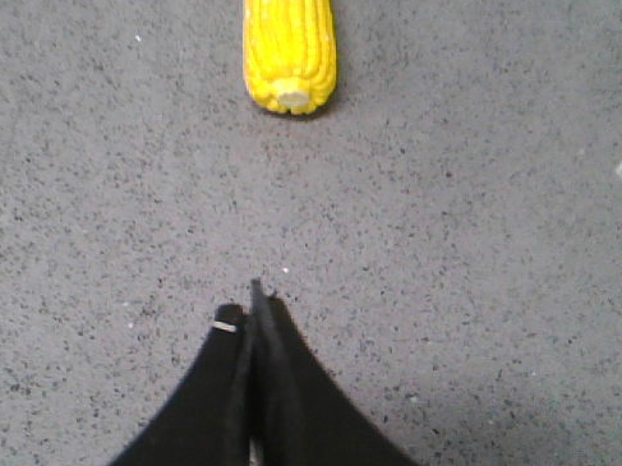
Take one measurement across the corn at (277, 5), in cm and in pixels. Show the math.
Real size ~ 4.8 cm
Endpoints: (244, 7), (328, 3)
Size in the image = sqrt((328 - 244)**2 + (7 - 3)**2) = 84 px
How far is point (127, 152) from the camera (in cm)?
34.6
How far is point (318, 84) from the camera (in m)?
0.332
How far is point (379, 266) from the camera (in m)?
0.303
